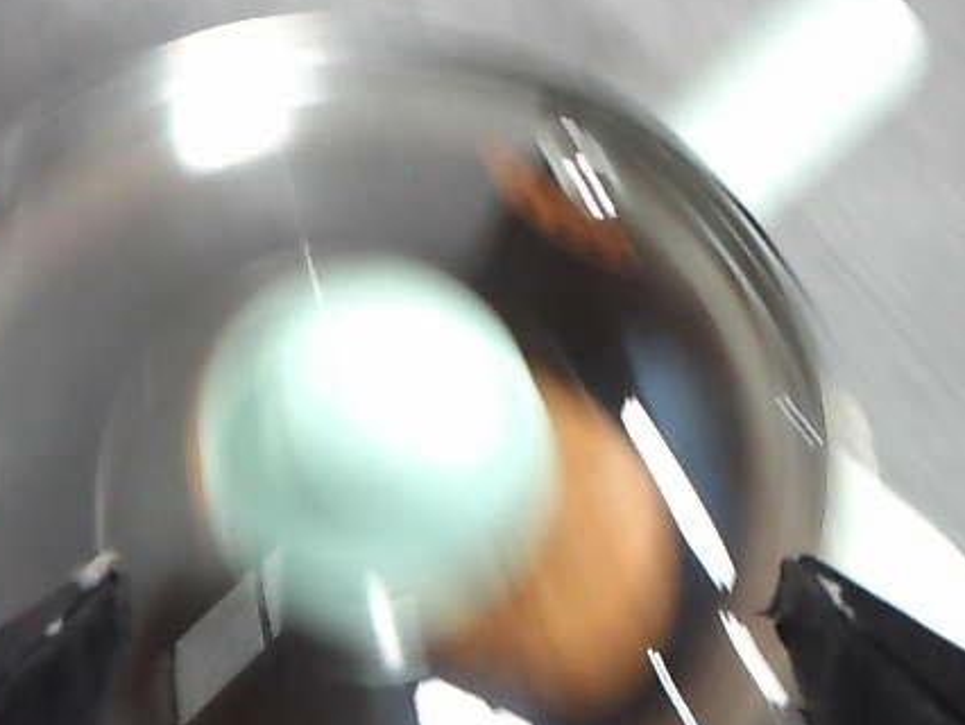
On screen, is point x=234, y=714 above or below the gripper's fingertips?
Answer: below
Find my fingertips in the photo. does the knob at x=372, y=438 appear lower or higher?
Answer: higher
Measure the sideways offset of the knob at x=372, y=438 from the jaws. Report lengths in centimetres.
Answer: left 1.2 centimeters
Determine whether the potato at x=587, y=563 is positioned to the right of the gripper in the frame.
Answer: yes
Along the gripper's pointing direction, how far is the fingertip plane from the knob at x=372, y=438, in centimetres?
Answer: 1.8 centimeters
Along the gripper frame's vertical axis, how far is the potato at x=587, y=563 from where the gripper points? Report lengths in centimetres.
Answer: down 2.5 centimeters
